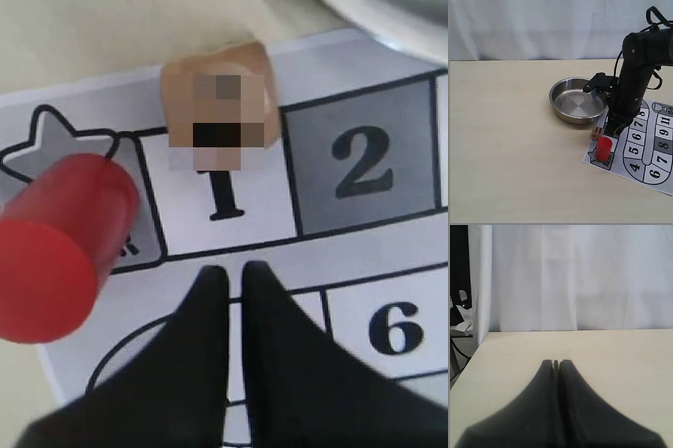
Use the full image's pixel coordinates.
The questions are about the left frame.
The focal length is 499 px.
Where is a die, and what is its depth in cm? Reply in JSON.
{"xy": [217, 108], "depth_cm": 12.7}
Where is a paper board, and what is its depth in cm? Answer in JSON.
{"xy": [368, 250], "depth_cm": 17.3}
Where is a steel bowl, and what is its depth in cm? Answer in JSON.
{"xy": [419, 21], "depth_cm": 10.7}
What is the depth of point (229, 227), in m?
0.172
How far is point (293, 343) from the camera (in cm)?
7.9
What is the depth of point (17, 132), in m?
0.162
